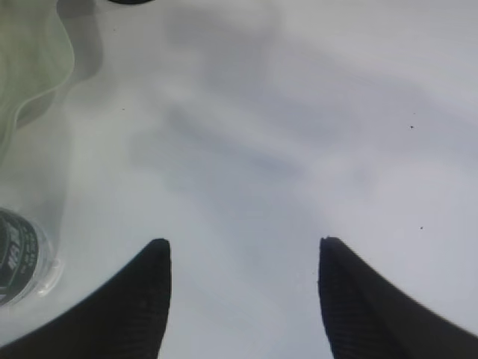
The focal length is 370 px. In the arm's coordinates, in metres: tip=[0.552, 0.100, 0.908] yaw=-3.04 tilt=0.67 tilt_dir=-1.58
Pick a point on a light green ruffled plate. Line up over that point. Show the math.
Light green ruffled plate: pixel (37, 60)
Going straight down, the gripper lands at: (225, 272)
Offset right in the image ~ -0.145 m
Offset up in the image ~ 0.154 m
Image right, in the arm's axes = (cos(yaw), sin(yaw)) = (cos(-3.04), sin(-3.04)) = (-0.995, -0.101)
Image up, in the arm's axes = (-sin(yaw), cos(yaw)) = (0.101, -0.995)
Move = offset right * image right + offset up * image up = -0.145 * (-0.995, -0.101) + 0.154 * (0.101, -0.995) = (0.160, -0.139) m
New position = tip + move = (0.552, 0.100) + (0.160, -0.139) = (0.712, -0.039) m
Length of the move = sqrt(0.160**2 + (-0.139)**2) = 0.212 m
Lined up to begin with (within 0.02 m)? 0.212 >= 0.02, so no
